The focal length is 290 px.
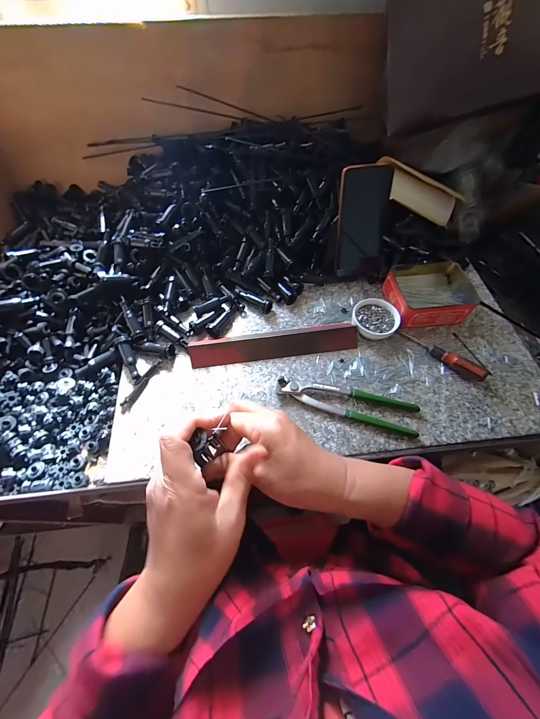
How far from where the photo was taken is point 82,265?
46.5cm

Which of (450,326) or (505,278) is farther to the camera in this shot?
(505,278)

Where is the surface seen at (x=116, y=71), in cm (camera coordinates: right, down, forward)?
(-27.0, -50.8, 50.7)

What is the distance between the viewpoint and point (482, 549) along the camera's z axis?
0.244 metres

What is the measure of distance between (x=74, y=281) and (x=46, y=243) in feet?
0.338

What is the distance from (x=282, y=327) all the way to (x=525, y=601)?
39.5cm

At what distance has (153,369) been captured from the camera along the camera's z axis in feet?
1.435

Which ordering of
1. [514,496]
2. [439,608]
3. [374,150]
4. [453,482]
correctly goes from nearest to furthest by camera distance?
[439,608]
[453,482]
[374,150]
[514,496]

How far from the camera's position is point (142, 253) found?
48.4cm

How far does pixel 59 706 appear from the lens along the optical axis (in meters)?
0.199

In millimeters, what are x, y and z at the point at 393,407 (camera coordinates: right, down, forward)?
(177, 68, 412)

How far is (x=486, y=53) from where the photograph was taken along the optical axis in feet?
1.383

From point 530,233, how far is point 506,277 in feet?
0.273

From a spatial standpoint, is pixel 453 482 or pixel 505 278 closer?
pixel 453 482

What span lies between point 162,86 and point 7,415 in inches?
23.90

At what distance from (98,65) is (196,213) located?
315 millimetres

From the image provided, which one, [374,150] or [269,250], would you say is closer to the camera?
[269,250]

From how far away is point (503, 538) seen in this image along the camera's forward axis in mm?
248

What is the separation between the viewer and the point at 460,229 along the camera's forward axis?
1.949ft

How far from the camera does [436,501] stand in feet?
0.824

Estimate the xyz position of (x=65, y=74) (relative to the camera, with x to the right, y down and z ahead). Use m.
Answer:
(-0.356, -0.497, 0.500)

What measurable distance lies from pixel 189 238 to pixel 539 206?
0.629 m

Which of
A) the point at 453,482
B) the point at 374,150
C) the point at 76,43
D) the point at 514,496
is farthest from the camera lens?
the point at 514,496
